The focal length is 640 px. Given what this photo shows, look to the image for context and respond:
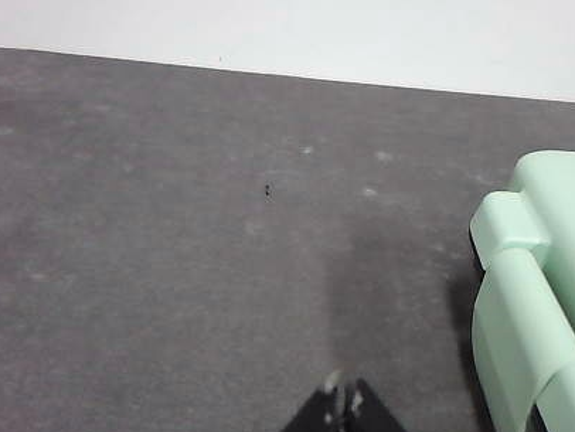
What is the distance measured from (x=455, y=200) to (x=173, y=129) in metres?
0.24

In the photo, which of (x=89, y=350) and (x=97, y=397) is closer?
(x=97, y=397)

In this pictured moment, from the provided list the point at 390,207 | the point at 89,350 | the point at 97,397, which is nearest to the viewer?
the point at 97,397

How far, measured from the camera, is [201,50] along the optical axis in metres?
0.69

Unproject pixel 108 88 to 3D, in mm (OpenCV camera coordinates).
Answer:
(-164, -117, 619)

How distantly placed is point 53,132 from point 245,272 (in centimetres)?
23.7

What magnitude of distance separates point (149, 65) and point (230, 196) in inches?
11.76

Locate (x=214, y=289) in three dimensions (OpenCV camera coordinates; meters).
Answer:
(-0.040, 0.040, 0.354)

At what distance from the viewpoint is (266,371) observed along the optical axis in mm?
302

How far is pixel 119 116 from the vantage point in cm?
56.0

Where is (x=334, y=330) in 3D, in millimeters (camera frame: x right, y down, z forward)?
(24, 60, 330)

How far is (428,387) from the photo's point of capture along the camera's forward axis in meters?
0.30

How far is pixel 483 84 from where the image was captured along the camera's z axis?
700 millimetres

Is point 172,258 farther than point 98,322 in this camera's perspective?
Yes

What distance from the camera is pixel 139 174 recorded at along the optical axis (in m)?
0.47

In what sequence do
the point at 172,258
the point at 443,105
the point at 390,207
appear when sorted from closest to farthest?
1. the point at 172,258
2. the point at 390,207
3. the point at 443,105

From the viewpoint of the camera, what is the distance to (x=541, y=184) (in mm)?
301

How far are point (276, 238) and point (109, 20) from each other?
38.7cm

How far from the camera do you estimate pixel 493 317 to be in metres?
0.26

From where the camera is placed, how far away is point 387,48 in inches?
26.95

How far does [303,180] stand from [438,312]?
0.17m

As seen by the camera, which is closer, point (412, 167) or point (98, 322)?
point (98, 322)

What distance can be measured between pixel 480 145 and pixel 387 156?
99 mm
